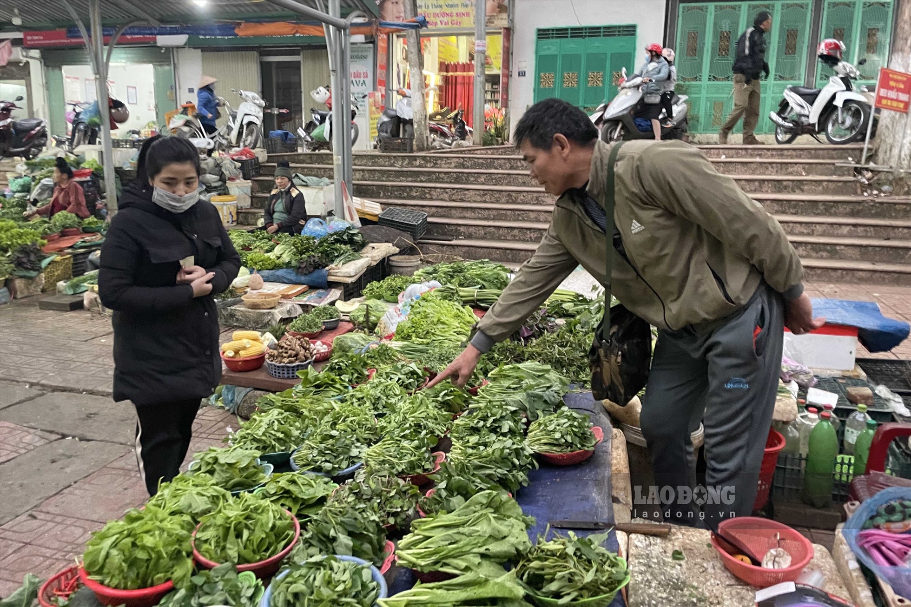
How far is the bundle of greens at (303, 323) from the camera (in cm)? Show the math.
Opposite edges: (287, 326), (323, 325)
True size ≈ 31.0 cm
Apparent size = √((323 − 287)² + (326 − 325)²) = 36 px
Focal length ≈ 650 px
Distance = focal length × true size / apparent size = 650 × 31.0 / 36 = 559.7 cm
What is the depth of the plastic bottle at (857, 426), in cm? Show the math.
Opposite edges: (866, 405), (843, 452)
True size ≈ 29.6 cm
Apparent size = √((866 − 843)² + (452 − 405)²) = 52 px
Distance = focal length × true size / apparent size = 650 × 29.6 / 52 = 370.0 cm
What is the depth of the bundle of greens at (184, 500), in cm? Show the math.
Opposite edges: (152, 497), (231, 496)
True size ≈ 26.2 cm
Apparent size = √((231 − 152)² + (497 − 496)²) = 79 px
Distance = focal length × true size / apparent size = 650 × 26.2 / 79 = 215.6 cm
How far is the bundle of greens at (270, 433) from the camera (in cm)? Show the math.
Opposite edges: (230, 439), (301, 431)
True size ≈ 31.0 cm
Apparent size = √((301 − 230)² + (439 − 431)²) = 71 px
Distance = focal length × true size / apparent size = 650 × 31.0 / 71 = 283.8 cm
